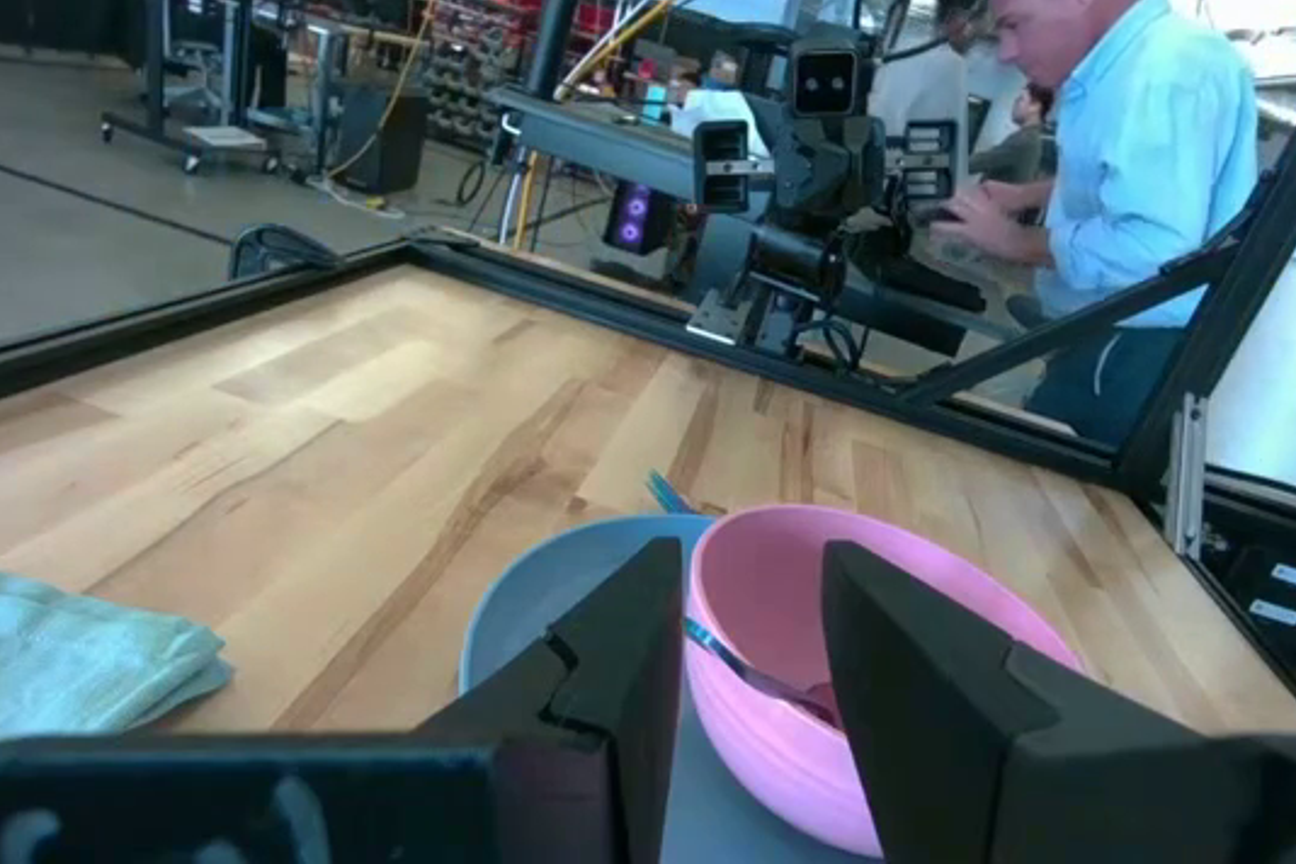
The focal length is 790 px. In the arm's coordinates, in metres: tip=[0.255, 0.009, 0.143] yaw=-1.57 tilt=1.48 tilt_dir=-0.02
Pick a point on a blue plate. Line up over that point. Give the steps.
Blue plate: pixel (722, 828)
Going straight down, the gripper lands: below the image
Offset right in the image ≈ 0.053 m
Offset up in the image ≈ 0.106 m
Image right, in the arm's axes = (cos(yaw), sin(yaw)) = (cos(-1.57), sin(-1.57)) = (0.001, -1.000)
Image up, in the arm's axes = (-sin(yaw), cos(yaw)) = (1.000, 0.001)
Move = offset right × image right + offset up × image up = 0.053 × (0.001, -1.000) + 0.106 × (1.000, 0.001) = (0.106, -0.053) m
New position = tip + move = (0.255, 0.009) + (0.106, -0.053) = (0.361, -0.044) m
Distance to move = √(0.106² + (-0.053)²) = 0.119 m
Lined up already (within 0.02 m)? 0.119 ≥ 0.02, so no
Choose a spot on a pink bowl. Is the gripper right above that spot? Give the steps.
Pink bowl: pixel (756, 573)
Going straight down, the gripper lands: below the image
Offset right in the image ≈ 0.055 m
Offset up in the image ≈ 0.189 m
Image right, in the arm's axes = (cos(yaw), sin(yaw)) = (cos(-1.57), sin(-1.57)) = (0.001, -1.000)
Image up, in the arm's axes = (-sin(yaw), cos(yaw)) = (1.000, 0.001)
Move = offset right × image right + offset up × image up = 0.055 × (0.001, -1.000) + 0.189 × (1.000, 0.001) = (0.189, -0.055) m
New position = tip + move = (0.255, 0.009) + (0.189, -0.055) = (0.444, -0.046) m
Distance to move = √(0.189² + (-0.055)²) = 0.197 m
Lined up (within 0.02 m)? 0.197 ≥ 0.02, so no
